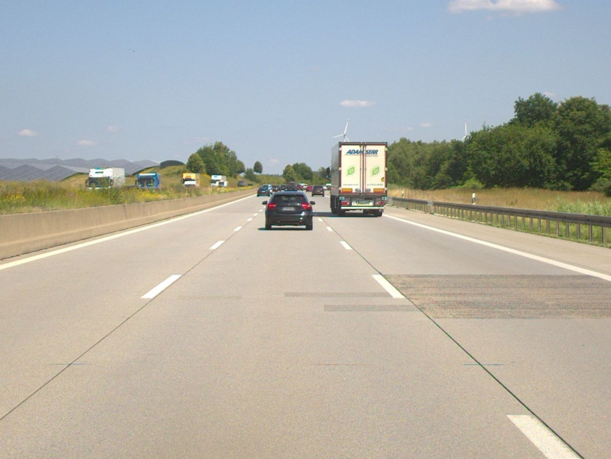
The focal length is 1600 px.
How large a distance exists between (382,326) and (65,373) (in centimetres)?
535

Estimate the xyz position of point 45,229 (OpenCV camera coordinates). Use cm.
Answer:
(-636, -1, 3930)

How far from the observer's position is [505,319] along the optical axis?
61.5 ft

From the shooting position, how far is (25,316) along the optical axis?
18.8 m

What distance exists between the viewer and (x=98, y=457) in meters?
9.07

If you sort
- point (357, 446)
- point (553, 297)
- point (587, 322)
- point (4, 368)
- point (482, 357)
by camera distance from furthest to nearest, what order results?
1. point (553, 297)
2. point (587, 322)
3. point (482, 357)
4. point (4, 368)
5. point (357, 446)

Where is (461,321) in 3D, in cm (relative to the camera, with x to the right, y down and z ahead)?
(180, 105, 1853)

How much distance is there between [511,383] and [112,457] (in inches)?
178

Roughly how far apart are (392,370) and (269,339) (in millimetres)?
2915

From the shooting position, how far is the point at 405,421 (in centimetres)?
1059

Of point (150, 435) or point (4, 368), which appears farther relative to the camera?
point (4, 368)

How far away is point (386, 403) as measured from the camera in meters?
11.5

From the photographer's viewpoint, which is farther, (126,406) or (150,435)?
(126,406)

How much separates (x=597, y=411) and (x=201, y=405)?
9.03 feet

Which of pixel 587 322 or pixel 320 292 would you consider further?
pixel 320 292

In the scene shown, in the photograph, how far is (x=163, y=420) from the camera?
10.5 metres

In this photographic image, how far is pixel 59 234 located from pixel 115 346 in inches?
1012

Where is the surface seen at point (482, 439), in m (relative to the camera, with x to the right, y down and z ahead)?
(1.08, 1.27, 9.81)

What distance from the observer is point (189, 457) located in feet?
29.8

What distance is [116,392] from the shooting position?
11984 mm

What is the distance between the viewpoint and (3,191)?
1665 inches

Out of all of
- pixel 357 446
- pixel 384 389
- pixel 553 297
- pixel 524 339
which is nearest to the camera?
pixel 357 446

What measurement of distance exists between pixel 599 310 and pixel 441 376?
7804 mm
